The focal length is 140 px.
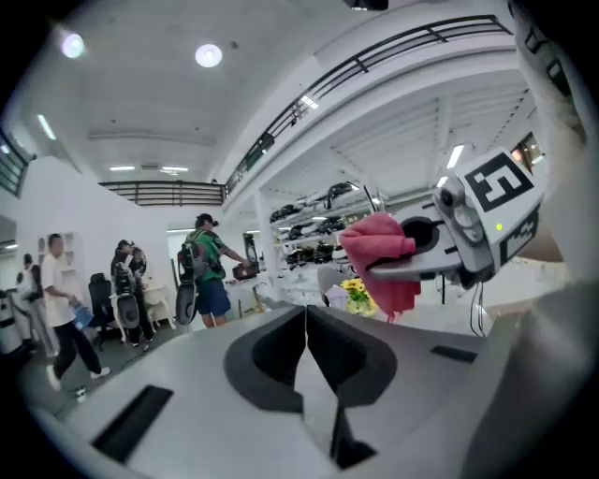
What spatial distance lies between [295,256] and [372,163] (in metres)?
2.677

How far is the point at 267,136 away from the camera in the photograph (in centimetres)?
276.8

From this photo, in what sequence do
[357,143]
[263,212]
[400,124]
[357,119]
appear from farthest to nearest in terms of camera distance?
1. [263,212]
2. [357,143]
3. [400,124]
4. [357,119]

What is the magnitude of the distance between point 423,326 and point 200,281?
205.6cm

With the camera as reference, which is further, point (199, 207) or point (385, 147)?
point (199, 207)

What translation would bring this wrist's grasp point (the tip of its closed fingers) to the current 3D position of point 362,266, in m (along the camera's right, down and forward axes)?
(0.061, -0.020, 0.045)

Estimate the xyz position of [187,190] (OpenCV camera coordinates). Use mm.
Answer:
(-3734, -1527, 3696)

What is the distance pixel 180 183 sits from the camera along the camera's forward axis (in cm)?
352.1

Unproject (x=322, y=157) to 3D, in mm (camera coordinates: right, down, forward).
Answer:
(352, -1467, 2376)

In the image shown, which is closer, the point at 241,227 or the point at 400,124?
the point at 400,124

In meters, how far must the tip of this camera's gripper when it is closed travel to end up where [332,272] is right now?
1.513

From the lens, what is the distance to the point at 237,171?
12.703 feet

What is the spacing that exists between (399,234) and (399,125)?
2.703 metres

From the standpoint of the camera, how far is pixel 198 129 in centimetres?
341.3

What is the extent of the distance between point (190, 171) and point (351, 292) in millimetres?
6524

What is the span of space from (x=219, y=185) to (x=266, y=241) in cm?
347.2

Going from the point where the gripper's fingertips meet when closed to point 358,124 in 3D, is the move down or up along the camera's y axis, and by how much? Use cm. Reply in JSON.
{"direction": "up", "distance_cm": 141.9}

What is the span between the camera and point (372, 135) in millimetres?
1899

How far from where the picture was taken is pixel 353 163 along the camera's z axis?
9.148 feet

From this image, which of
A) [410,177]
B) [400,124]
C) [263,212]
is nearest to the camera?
[400,124]

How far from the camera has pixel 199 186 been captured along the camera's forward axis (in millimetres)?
3993

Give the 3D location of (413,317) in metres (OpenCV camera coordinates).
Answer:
(0.443, 0.324, 0.438)

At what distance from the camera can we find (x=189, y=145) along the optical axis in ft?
12.730

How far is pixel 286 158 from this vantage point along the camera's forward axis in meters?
2.129

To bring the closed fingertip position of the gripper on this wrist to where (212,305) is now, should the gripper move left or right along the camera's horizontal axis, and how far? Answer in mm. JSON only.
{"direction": "left", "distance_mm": 1123}

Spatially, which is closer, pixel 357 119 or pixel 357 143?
pixel 357 119

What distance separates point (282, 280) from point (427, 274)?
2.701 metres
